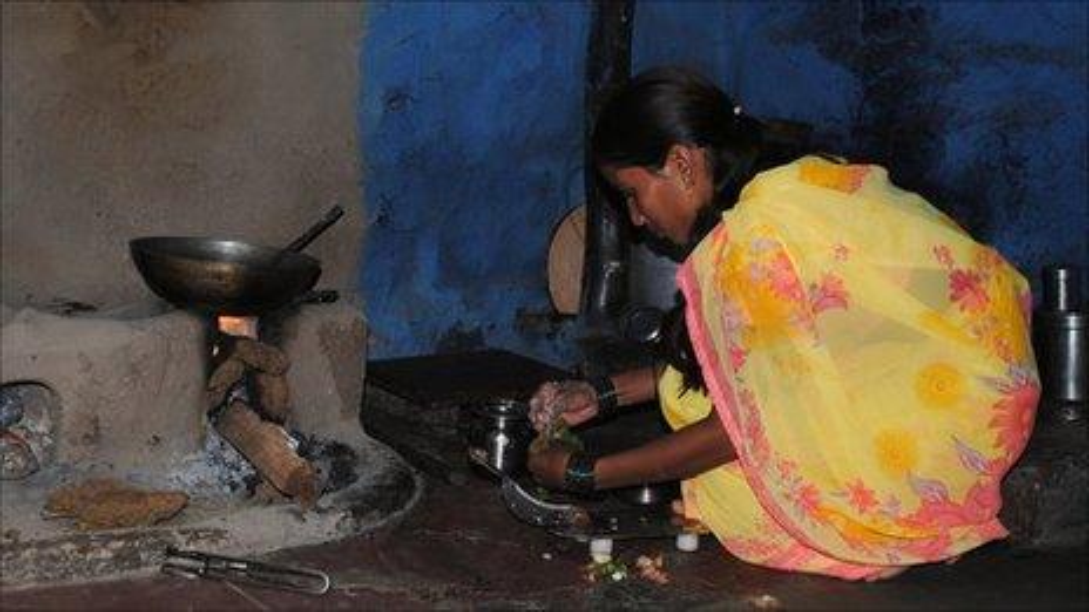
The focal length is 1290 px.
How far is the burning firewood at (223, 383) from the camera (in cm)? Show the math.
Edges: (242, 361), (206, 405)
Actual size ≈ 18.6 cm
Size in pixels = √((242 - 206)² + (405 - 361)²) = 57 px
Distance from the camera = focal length · actual size / size in pixels = 1290 · 18.6 / 57 = 420.9 cm
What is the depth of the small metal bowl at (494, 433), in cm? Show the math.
Edges: (498, 398), (498, 477)
Actual size ≈ 26.7 cm
Size in pixels = 477 - 398 = 79 px
Distance from the camera = focal length · actual size / size in pixels = 1290 · 26.7 / 79 = 436.0 cm
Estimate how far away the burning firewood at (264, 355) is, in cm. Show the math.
Edges: (234, 347), (289, 365)
Actual size ≈ 19.3 cm
Size in pixels = √((289 - 234)² + (365 - 347)²) = 58 px
Distance from the camera = focal length · actual size / size in pixels = 1290 · 19.3 / 58 = 429.3 cm
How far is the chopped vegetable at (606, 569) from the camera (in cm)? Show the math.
Edges: (583, 572), (629, 571)
Actual size ≈ 13.3 cm
Size in pixels = √((629 - 583)² + (572 - 571)²) = 46 px
Distance from the camera = focal length · actual size / size in pixels = 1290 · 13.3 / 46 = 373.0 cm
